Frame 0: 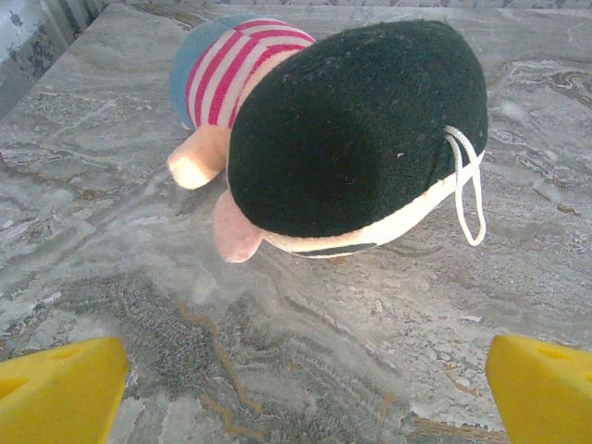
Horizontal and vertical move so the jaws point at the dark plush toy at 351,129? right 1 cm and up 5 cm
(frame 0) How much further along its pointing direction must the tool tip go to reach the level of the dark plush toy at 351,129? 4 cm
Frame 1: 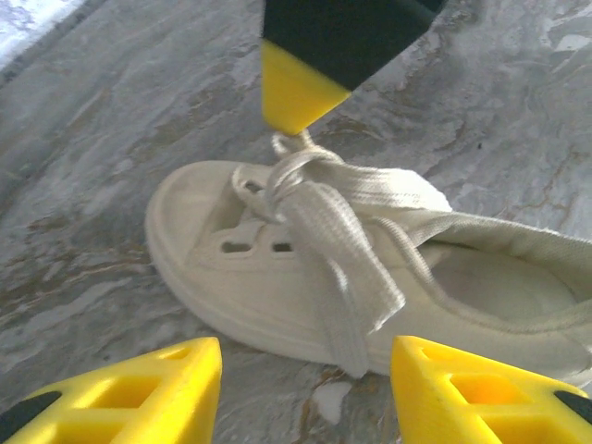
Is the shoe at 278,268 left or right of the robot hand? left
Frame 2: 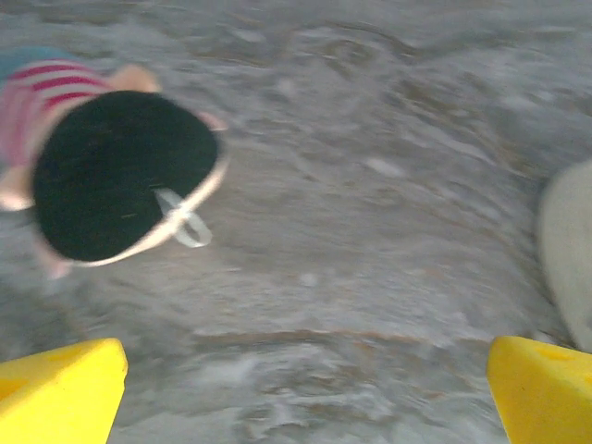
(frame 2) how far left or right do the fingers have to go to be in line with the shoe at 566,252 right 19 cm
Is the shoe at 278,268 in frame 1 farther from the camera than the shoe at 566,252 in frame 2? no
